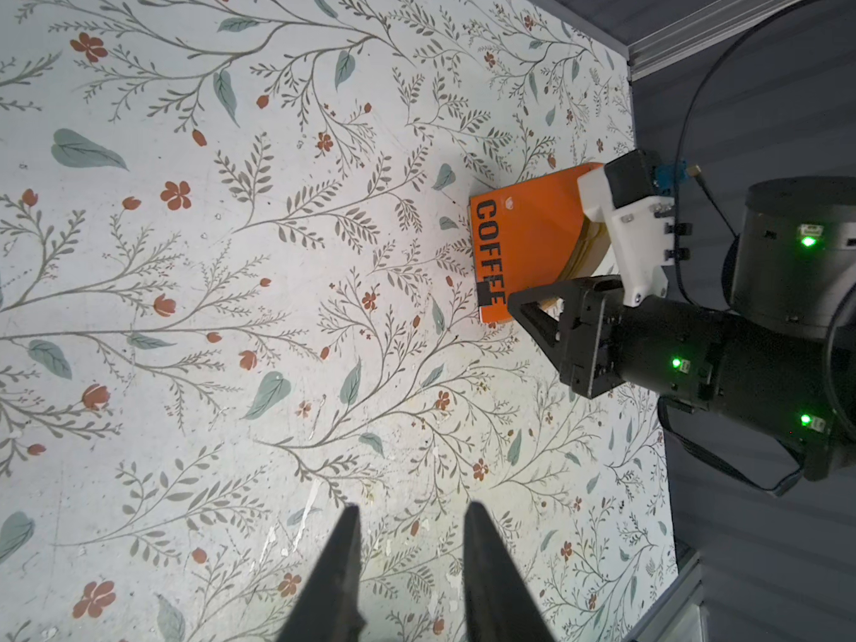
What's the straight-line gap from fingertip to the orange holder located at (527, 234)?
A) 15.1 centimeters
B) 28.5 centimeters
B) 28.5 centimeters
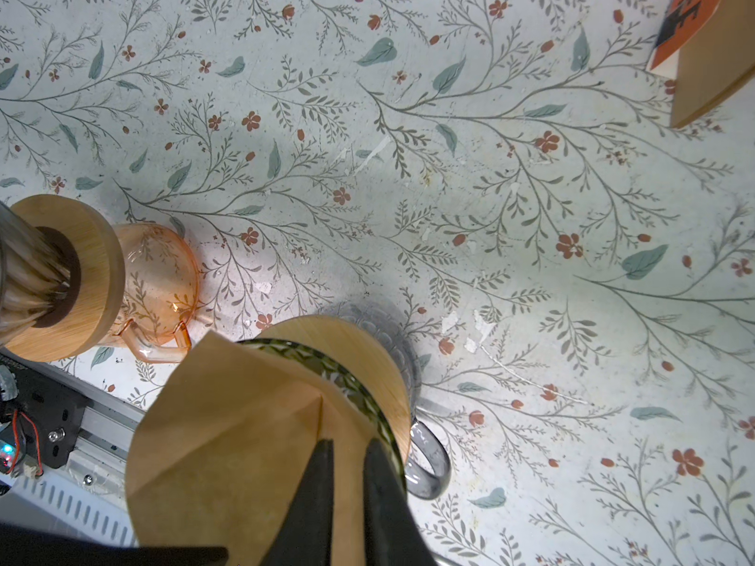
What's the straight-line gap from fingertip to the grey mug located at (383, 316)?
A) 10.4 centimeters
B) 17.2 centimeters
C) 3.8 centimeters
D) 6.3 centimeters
B) 17.2 centimeters
